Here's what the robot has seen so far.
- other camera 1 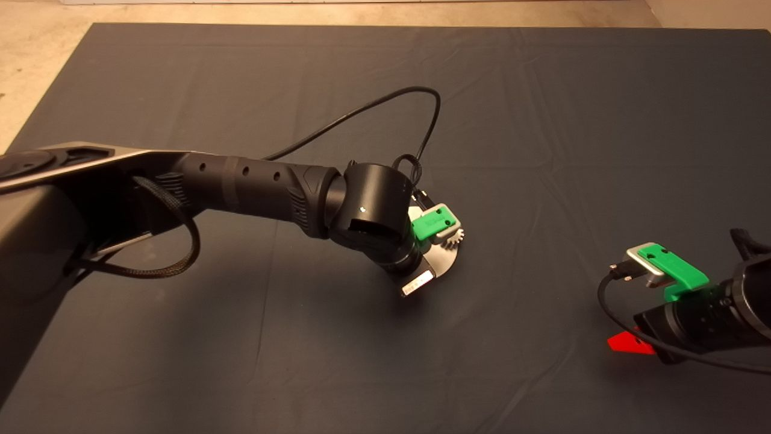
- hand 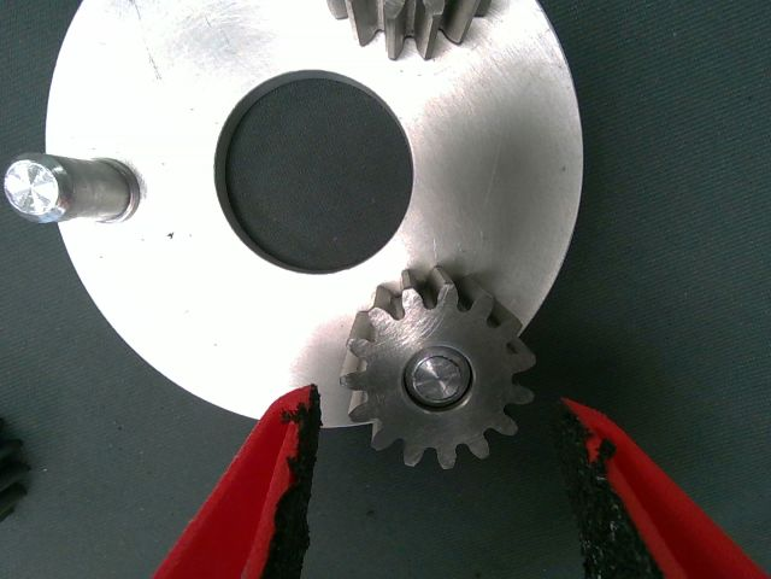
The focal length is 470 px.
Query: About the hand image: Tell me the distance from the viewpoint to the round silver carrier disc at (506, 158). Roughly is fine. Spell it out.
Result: Twelve centimetres.
